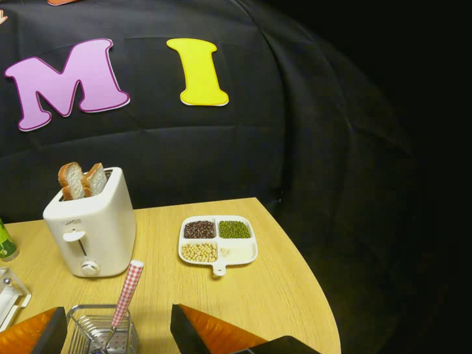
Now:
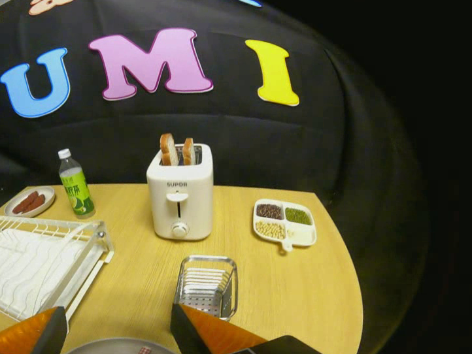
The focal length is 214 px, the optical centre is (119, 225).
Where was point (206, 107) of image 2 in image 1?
[126, 123]
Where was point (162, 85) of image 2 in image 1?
[76, 107]
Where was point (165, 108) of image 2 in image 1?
[83, 131]
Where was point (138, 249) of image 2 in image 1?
[53, 291]
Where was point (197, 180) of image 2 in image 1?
[91, 214]
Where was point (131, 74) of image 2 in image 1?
[44, 100]
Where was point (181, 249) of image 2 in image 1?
[97, 287]
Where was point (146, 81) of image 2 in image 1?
[59, 105]
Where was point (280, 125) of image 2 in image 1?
[209, 129]
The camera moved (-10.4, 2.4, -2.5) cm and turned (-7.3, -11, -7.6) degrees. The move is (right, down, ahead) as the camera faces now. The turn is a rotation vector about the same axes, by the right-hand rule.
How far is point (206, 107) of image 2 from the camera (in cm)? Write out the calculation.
Same point in image 1: (126, 123)
Lens distortion: too large to triangulate
Depth by eye ≈ 51.5 cm
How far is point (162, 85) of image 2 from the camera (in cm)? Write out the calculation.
Same point in image 1: (76, 107)
Lens distortion: too large to triangulate
Depth by eye ≈ 50.3 cm
